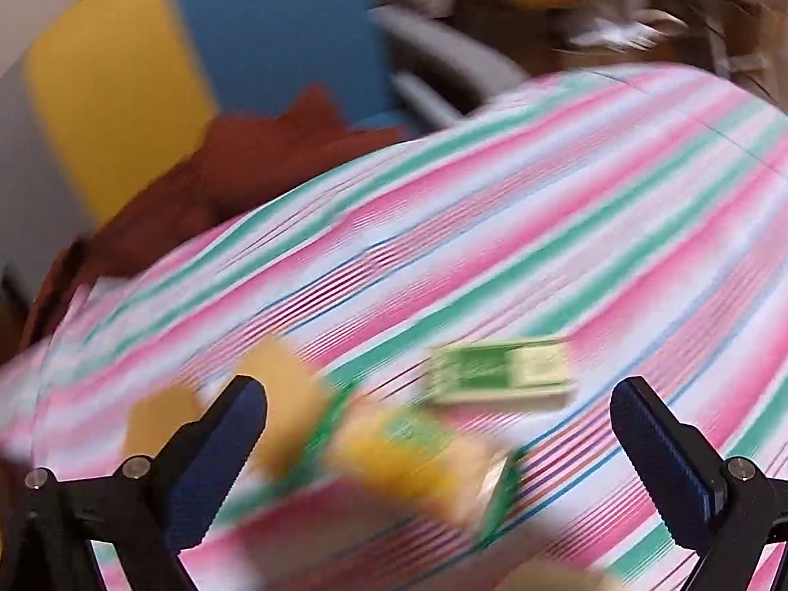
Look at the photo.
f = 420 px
> What is the maximum extent of the small green box?
~7.2 centimetres
